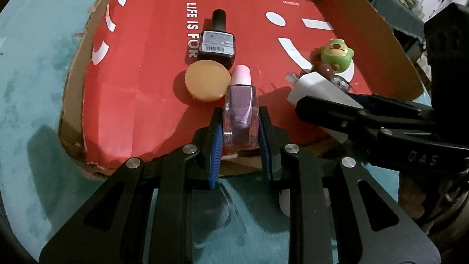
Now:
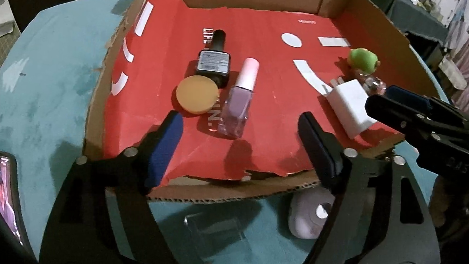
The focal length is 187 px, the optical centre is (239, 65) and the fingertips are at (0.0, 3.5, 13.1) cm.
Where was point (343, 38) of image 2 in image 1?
[326, 21]
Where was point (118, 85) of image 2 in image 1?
[98, 54]
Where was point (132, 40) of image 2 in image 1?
[114, 9]
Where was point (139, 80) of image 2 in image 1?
[121, 51]
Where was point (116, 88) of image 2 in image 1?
[96, 57]
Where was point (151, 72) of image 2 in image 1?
[133, 43]
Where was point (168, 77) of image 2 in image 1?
[151, 49]
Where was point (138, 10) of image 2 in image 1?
out of view
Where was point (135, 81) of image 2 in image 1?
[117, 51]
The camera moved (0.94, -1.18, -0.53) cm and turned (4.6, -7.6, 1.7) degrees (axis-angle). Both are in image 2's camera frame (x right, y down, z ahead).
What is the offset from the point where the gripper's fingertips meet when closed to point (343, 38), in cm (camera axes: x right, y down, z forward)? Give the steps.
Same point in image 1: (326, 21)
Lens distortion: too large to triangulate
Depth ~ 29.8 cm
Right of the camera ~ 18.7 cm
Down from the camera ~ -4.8 cm
Offset = (right, down, depth) - fingertips = (18.7, -4.8, 29.8) - (0.0, 3.5, 13.1) = (18.7, -8.3, 16.7) cm
Would closing now pinch that exact spot? no
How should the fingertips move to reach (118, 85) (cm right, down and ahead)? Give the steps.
Same point in image 1: (98, 54)
Lens distortion: too large to triangulate
Depth ~ 12.7 cm
Right of the camera ~ -9.7 cm
Down from the camera ~ 1.6 cm
Offset = (right, down, depth) - fingertips = (-9.7, 1.6, 12.7) - (0.0, 3.5, 13.1) = (-9.7, -1.9, -0.4) cm
Would closing now pinch that exact spot? no
